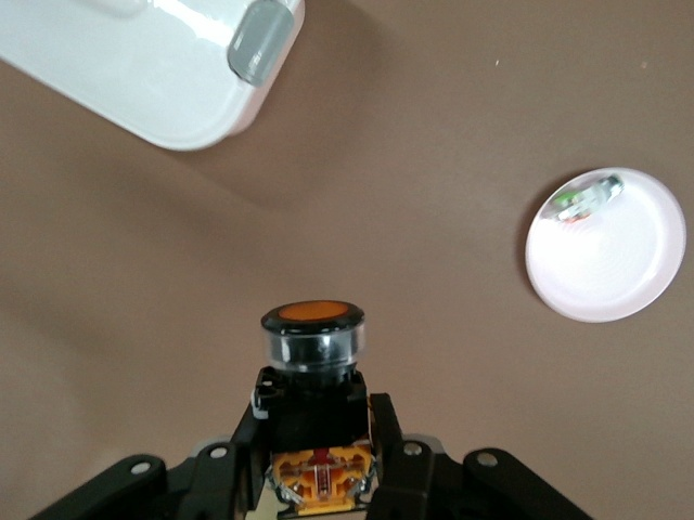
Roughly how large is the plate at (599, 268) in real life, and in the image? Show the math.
True size: about 19.1 cm
Opposite edges: (547, 304), (664, 186)
Size in pixels = sqrt((664 - 547)^2 + (304 - 186)^2) = 166 px
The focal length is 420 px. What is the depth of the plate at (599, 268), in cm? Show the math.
Depth = focal length * true size / size in pixels = 420 * 19.1 / 166 = 48.3 cm
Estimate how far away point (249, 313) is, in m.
0.546
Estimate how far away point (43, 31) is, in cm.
34.8
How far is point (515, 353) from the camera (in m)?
0.543
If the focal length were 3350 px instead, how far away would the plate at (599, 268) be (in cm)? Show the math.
Depth = focal length * true size / size in pixels = 3350 * 19.1 / 166 = 385.5 cm
